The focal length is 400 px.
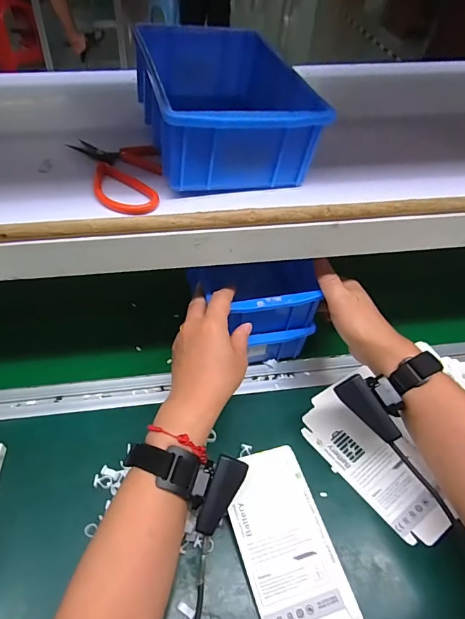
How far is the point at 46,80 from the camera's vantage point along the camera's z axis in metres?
0.537

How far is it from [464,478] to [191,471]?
0.236 metres

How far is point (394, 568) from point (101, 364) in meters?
0.470

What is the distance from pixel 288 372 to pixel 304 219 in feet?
0.736

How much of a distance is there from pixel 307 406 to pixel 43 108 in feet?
1.678

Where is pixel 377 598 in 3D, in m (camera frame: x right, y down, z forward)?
(0.132, 0.265, 0.353)

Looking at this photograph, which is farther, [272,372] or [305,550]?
[272,372]

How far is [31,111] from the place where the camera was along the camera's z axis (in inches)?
21.21

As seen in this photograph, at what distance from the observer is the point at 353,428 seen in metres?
0.458

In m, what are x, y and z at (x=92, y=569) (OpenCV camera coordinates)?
(-0.104, 0.194, 0.273)

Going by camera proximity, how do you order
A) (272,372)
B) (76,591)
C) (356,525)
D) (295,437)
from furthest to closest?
(272,372) > (295,437) > (356,525) > (76,591)

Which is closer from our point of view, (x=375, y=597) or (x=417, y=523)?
(x=375, y=597)

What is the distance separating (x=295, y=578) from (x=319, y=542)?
40 millimetres

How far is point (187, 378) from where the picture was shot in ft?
1.175

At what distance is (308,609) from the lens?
13.25 inches

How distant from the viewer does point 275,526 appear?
37.3 cm

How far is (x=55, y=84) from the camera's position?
1.781 feet

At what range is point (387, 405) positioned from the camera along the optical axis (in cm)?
38.0

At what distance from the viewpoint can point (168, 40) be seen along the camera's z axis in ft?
1.406

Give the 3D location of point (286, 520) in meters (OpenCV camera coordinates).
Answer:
(0.053, 0.207, 0.379)

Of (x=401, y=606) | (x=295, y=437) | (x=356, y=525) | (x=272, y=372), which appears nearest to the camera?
(x=401, y=606)

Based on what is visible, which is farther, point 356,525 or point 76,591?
point 356,525

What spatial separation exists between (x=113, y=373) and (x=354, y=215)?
442mm
